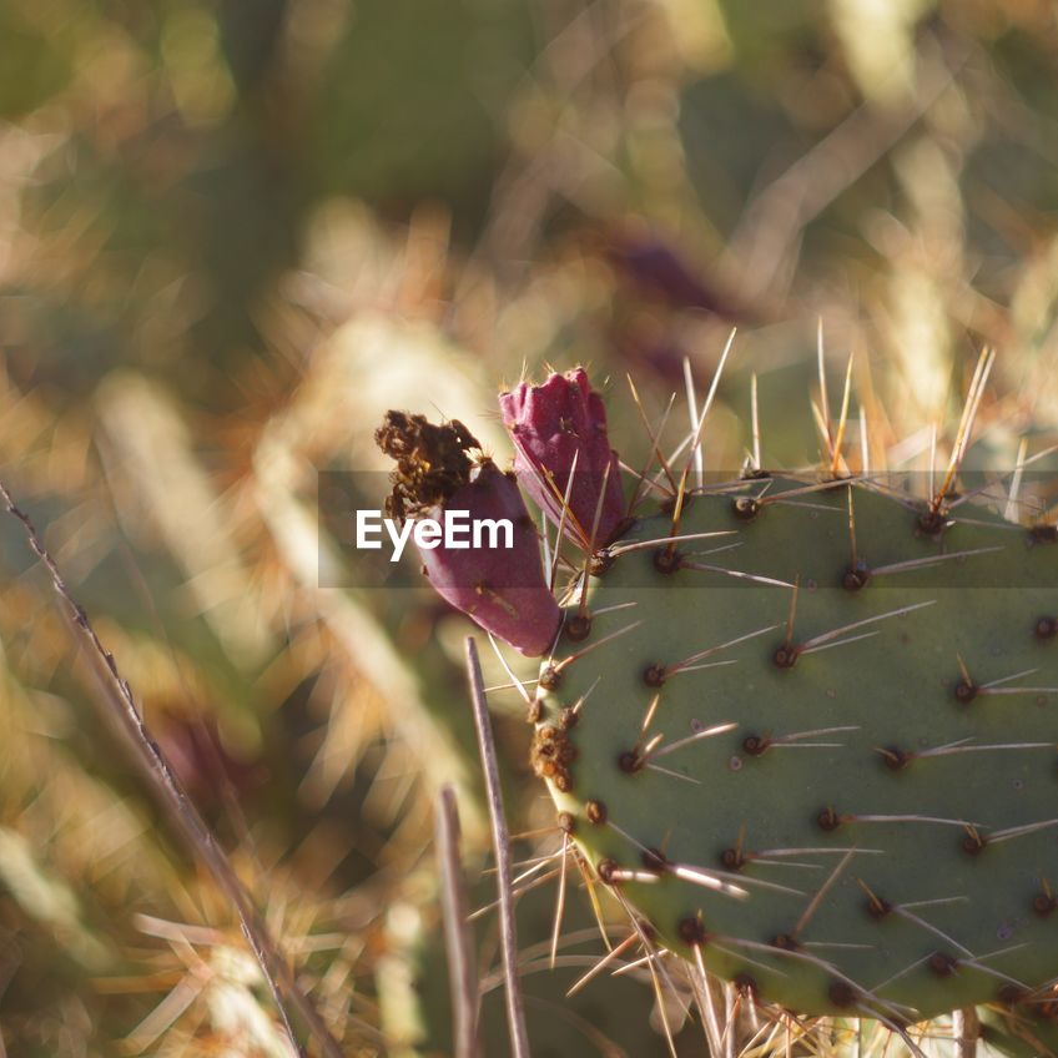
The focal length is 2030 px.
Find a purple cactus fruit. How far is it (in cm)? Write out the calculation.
Position in the image: (470, 523)
Edges: (397, 411), (544, 650)
Size in the image = √((544 - 397)² + (650 - 411)²) = 281 px
True size ≈ 4.8 cm
Depth = focal length · true size / size in the image = 2030 · 4.8 / 281 = 34.7 cm
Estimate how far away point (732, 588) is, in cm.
36.1
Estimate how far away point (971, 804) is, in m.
0.365
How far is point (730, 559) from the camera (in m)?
0.362
